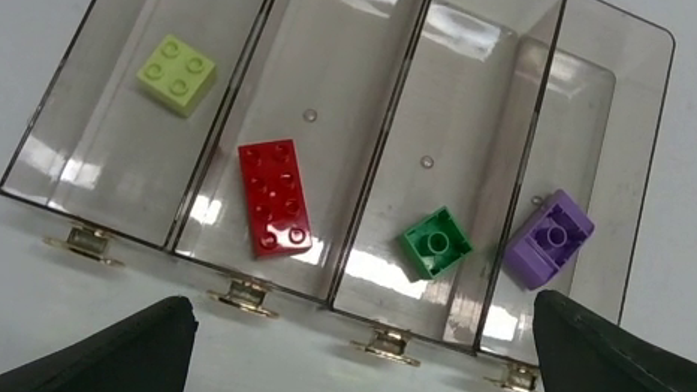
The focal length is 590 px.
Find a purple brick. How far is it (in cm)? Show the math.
Pixel: (551, 237)
Endpoints: (513, 275), (579, 208)
Apparent size = √((579 − 513)² + (275 − 208)²) = 94 px
Real size ≈ 5.9 cm
Depth = focal length × real size / apparent size = 590 × 5.9 / 94 = 37.0 cm
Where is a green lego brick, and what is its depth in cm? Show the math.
Pixel: (178, 75)
Endpoints: (151, 56), (203, 94)
Apparent size = √((203 − 151)² + (94 − 56)²) = 64 px
Real size ≈ 3.4 cm
Depth = focal length × real size / apparent size = 590 × 3.4 / 64 = 31.3 cm
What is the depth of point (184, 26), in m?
0.355
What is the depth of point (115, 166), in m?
0.334
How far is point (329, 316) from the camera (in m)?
0.350
